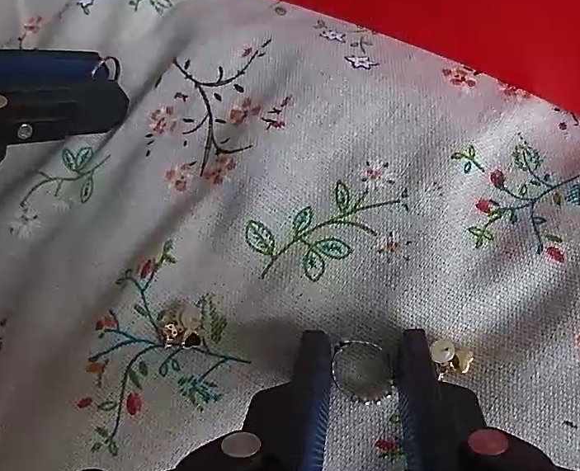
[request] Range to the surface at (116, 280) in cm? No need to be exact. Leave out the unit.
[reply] 14
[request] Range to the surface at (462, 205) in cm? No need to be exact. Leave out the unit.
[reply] 13
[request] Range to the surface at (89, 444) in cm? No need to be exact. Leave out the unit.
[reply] 12
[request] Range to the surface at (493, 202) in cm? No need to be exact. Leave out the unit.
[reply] 13
